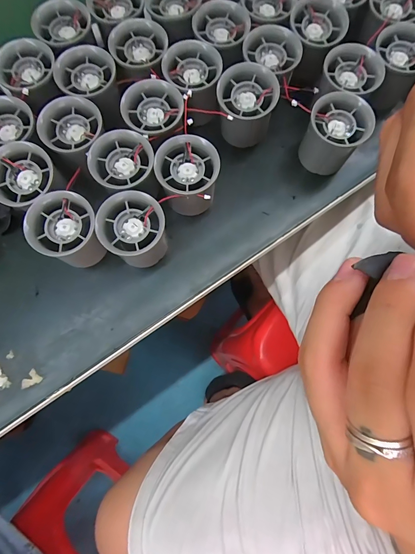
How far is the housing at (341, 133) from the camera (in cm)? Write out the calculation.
Endpoints: (365, 100), (302, 165)
Physical size ~ 8.9 cm
Size in pixels = sqrt((365 - 302)**2 + (165 - 100)**2) = 91 px
Focal length ~ 300 px
Distance from the camera = focal length * physical size / size in pixels = 300 * 8.9 / 91 = 29.3 cm
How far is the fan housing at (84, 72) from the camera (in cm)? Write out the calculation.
Endpoints: (53, 70), (116, 70)
Physical size ~ 5.9 cm
Size in pixels = 116 - 53 = 63 px
Distance from the camera = focal length * physical size / size in pixels = 300 * 5.9 / 63 = 28.1 cm
